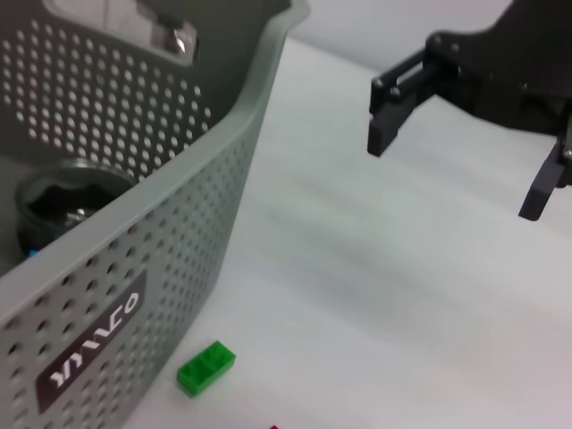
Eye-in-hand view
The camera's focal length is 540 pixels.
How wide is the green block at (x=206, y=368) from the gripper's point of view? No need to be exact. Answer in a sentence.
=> The green block at (x=206, y=368) has a width of 2 cm.
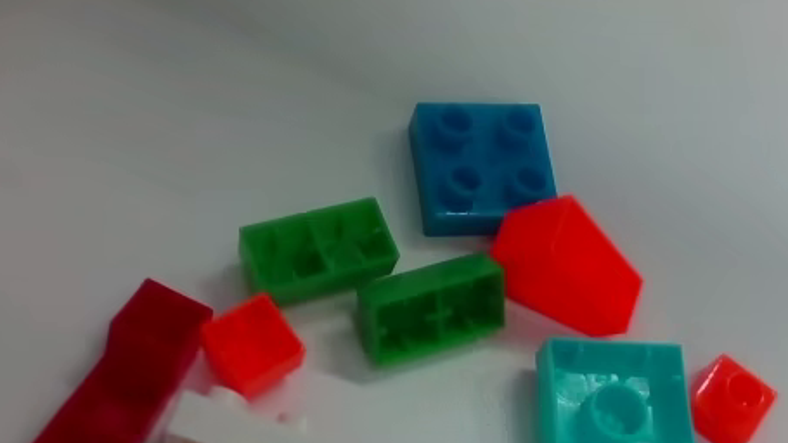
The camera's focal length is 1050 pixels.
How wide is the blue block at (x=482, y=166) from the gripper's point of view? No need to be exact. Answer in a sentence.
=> The blue block at (x=482, y=166) has a width of 3 cm.
